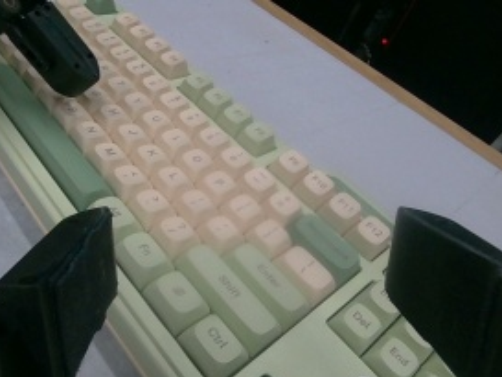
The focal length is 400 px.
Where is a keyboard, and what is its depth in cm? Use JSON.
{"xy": [278, 354], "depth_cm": 15.5}
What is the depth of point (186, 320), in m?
0.150
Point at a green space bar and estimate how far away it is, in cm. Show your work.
Location: (76, 175)
Edges: (30, 144), (58, 123)
Size in the image = sqrt((58 - 30)**2 + (144 - 123)**2) = 35 px
Actual size ~ 1.7 cm
Distance = focal length * actual size / size in the image = 400 * 1.7 / 35 = 19.4 cm
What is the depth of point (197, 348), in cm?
14.4
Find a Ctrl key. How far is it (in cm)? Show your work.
Location: (208, 341)
Edges: (194, 324), (232, 371)
Size in the image = sqrt((232 - 194)**2 + (371 - 324)**2) = 60 px
Actual size ~ 2.1 cm
Distance = focal length * actual size / size in the image = 400 * 2.1 / 60 = 14.0 cm
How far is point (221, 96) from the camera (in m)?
0.248
